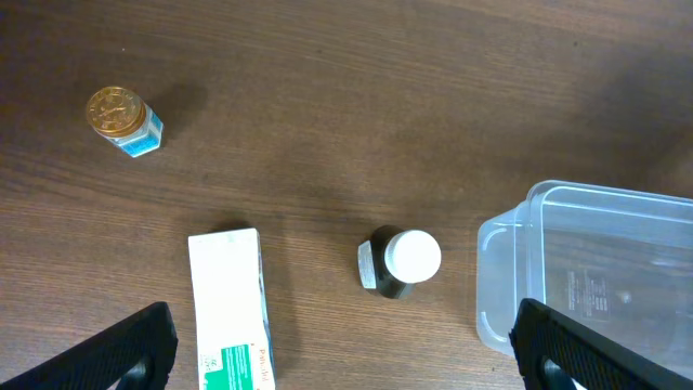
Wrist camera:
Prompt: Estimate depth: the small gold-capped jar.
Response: The depth is 0.261 metres.

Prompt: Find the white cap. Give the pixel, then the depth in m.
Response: (x=401, y=263), 0.201 metres

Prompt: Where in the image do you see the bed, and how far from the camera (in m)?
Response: I don't see the bed anywhere in the frame.

